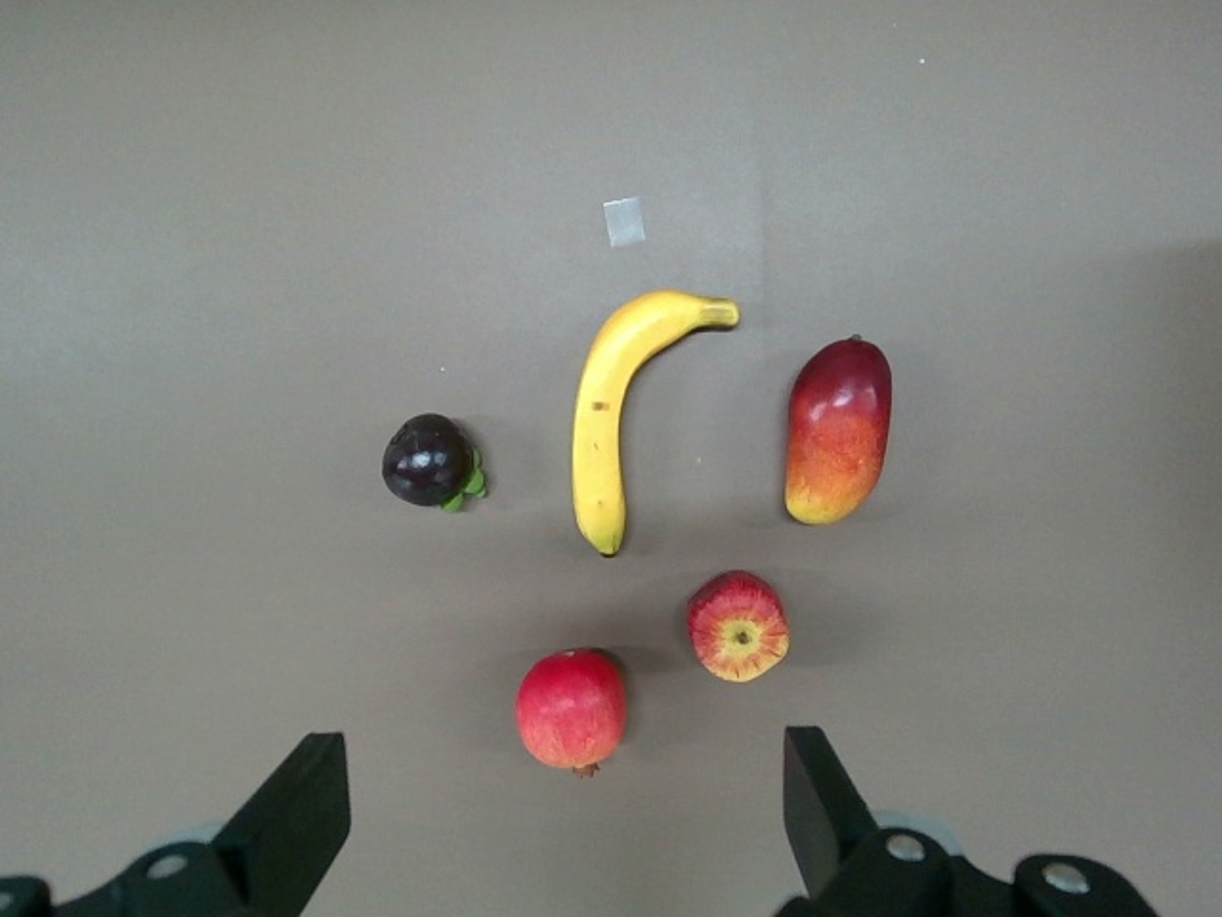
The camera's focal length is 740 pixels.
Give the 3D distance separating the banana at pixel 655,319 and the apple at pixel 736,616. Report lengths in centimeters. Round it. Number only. 20
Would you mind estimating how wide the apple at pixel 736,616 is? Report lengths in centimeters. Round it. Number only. 6
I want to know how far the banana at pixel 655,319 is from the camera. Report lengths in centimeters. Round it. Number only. 48
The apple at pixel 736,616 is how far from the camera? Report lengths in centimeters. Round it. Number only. 48
